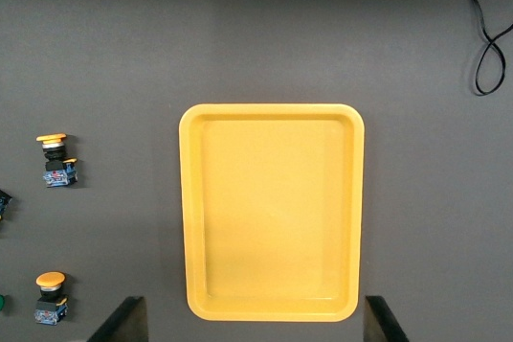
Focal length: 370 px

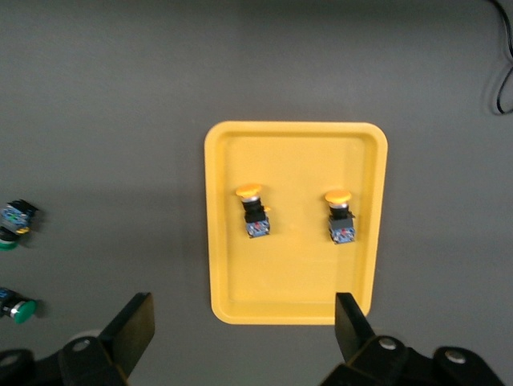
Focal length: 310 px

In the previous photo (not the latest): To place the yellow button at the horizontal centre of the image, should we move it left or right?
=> right
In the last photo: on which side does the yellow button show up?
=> right
